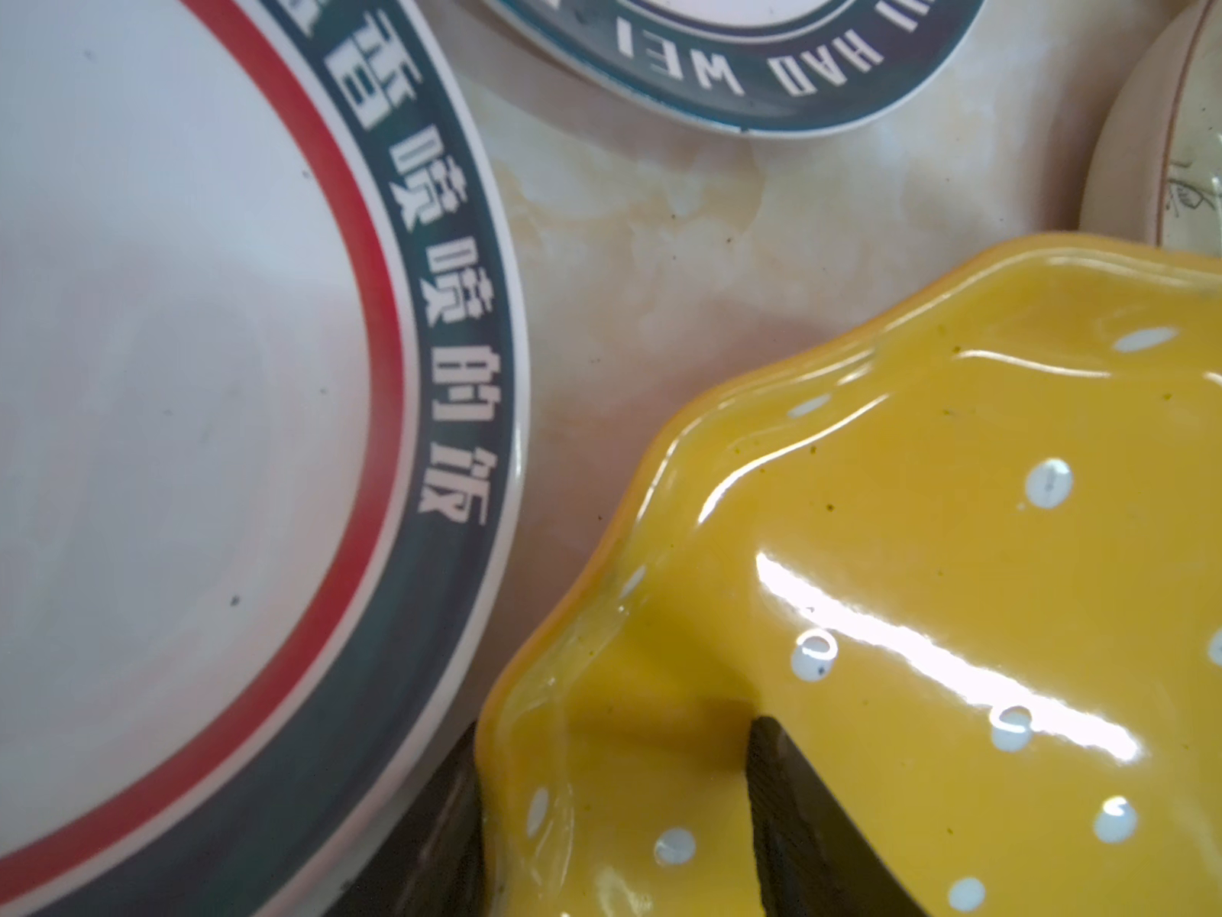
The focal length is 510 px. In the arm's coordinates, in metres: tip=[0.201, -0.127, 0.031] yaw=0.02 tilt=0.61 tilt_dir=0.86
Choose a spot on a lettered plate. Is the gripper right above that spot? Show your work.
Lettered plate: at (217, 319)
Spot straight below the gripper: (628, 740)
Error right in the picture ≈ -0.064 m
Error up in the picture ≈ 0.070 m
Picture right, in the arm's axes = (cos(yaw), sin(yaw)) = (cos(0.02), sin(0.02)) = (1.000, 0.020)
Picture up, in the arm's axes = (-sin(yaw), cos(yaw)) = (-0.020, 1.000)
Move = error right · picture right + error up · picture up = -0.064 · (1.000, 0.020) + 0.070 · (-0.020, 1.000) = (-0.065, 0.069) m
Target = tip + move = (0.201, -0.127) + (-0.065, 0.069) = (0.136, -0.058) m
Length of the move = √((-0.065)² + 0.069²) = 0.095 m
Lined up (within 0.02 m)? 0.095 ≥ 0.02, so no
